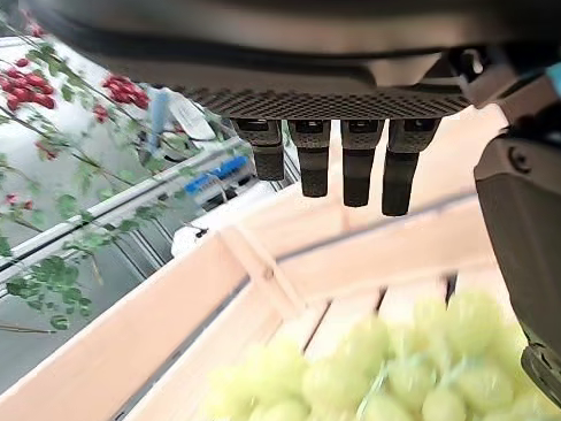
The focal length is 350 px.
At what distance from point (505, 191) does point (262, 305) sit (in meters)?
0.344

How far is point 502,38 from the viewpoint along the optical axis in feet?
0.160

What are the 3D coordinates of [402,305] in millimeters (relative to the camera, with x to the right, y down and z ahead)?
(103, 79, 280)

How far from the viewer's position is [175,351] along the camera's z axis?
13.07 inches

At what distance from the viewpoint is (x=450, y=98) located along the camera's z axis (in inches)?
2.63

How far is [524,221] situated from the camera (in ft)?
0.210

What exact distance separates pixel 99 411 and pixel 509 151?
33.3 centimetres

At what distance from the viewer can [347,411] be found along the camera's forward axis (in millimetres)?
170

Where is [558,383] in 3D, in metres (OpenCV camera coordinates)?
(0.068, 0.042, 0.076)

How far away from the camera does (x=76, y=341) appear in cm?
30.1

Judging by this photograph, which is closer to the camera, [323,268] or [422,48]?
[422,48]

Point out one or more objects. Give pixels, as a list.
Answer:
- grapes (405, 407)

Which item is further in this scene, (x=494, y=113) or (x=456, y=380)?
(x=494, y=113)

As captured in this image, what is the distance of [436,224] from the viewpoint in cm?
26.9

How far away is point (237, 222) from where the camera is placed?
0.385 meters

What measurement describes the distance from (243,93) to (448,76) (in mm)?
38

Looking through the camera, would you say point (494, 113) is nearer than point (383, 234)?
Yes

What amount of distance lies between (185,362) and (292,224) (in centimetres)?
15.9
